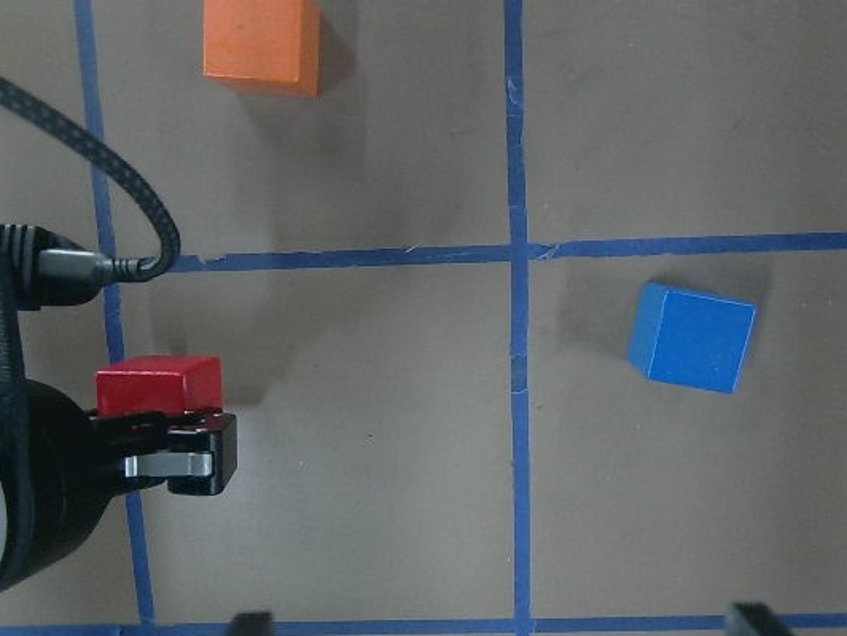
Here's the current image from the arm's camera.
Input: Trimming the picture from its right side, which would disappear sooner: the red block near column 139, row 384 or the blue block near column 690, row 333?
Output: the blue block
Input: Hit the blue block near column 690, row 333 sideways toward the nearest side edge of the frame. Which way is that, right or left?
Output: right
